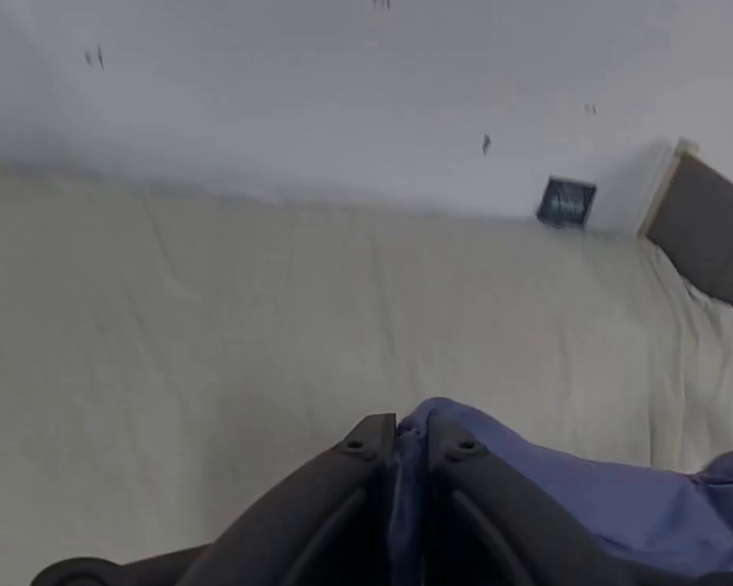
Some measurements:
Input: Which is nearest the camera out of pixel (x=538, y=528) and pixel (x=471, y=115)?
A) pixel (x=471, y=115)
B) pixel (x=538, y=528)
Output: B
Input: Pixel (x=650, y=412) is how far from the camera?
A) 14.9 inches
B) 25.3 inches
C) 42.9 inches
Output: B
Input: camera distance: pixel (x=265, y=307) less than pixel (x=646, y=305)?
A) No
B) Yes
Output: B
